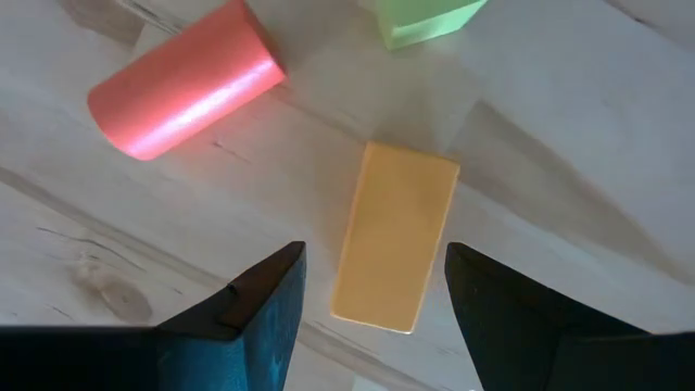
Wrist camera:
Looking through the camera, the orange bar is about 12 cm away.
